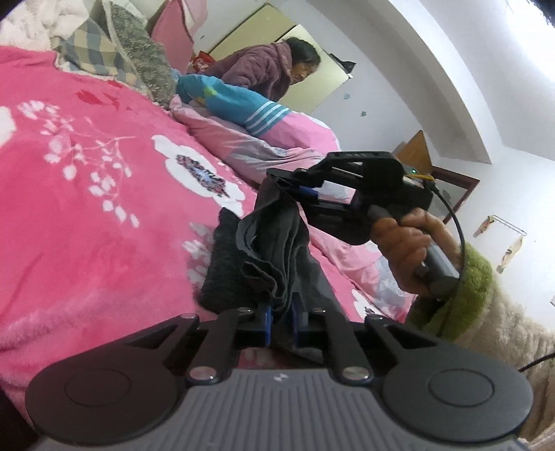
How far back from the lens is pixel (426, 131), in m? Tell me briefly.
In this image, the depth of pixel (426, 131) is roughly 2.778 meters.
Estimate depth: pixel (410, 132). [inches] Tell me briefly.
The distance between the lens and pixel (410, 132) is 109.6 inches.
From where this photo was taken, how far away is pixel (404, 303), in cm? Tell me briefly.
Along the camera's viewing axis, pixel (404, 303) is 87.4 centimeters out.
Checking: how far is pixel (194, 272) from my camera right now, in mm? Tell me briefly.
Along the camera's viewing axis, pixel (194, 272) is 219 millimeters out.
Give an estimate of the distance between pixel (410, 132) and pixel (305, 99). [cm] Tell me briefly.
A straight line from pixel (410, 132) to pixel (305, 99) would be 156.0 centimeters long.
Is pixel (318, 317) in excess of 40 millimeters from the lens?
Yep.
